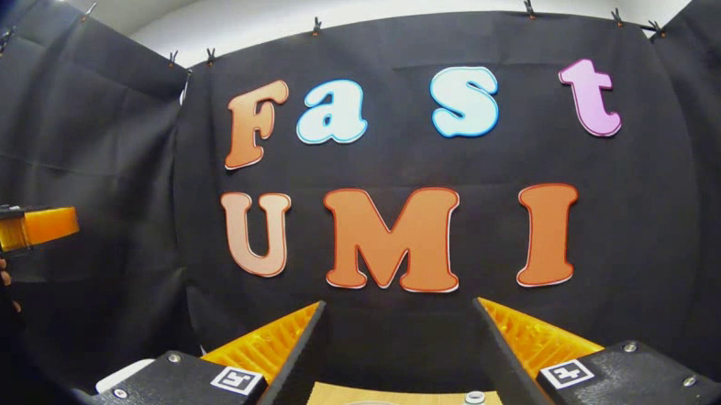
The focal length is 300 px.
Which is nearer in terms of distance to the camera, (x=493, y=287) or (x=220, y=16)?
(x=493, y=287)

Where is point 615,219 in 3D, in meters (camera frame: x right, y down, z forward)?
(0.703, 0.078, 0.585)

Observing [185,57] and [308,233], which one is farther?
[185,57]

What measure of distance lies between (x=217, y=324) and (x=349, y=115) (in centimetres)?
107.4

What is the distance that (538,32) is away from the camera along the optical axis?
68.3cm

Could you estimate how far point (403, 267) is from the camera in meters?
0.783

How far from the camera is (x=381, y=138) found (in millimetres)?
823

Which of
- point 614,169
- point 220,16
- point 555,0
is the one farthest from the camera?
point 220,16

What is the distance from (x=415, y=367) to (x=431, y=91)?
0.953m

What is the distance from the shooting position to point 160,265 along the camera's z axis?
95.6 cm

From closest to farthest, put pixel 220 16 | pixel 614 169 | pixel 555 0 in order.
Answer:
pixel 614 169
pixel 555 0
pixel 220 16

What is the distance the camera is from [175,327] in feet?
3.084

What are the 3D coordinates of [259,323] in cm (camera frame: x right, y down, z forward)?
(-38.1, 51.0, 94.8)

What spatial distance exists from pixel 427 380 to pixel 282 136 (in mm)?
1008

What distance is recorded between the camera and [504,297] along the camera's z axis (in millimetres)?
684

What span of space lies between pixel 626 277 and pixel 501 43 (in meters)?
0.920

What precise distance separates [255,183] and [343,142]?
350mm

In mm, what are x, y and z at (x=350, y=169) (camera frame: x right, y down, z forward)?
(-29, -109, 845)

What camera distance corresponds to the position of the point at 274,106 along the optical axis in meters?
0.953

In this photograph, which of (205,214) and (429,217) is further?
(205,214)

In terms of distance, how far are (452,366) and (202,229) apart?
102.1cm

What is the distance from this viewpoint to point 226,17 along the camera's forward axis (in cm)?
119.2

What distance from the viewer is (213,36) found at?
1203mm
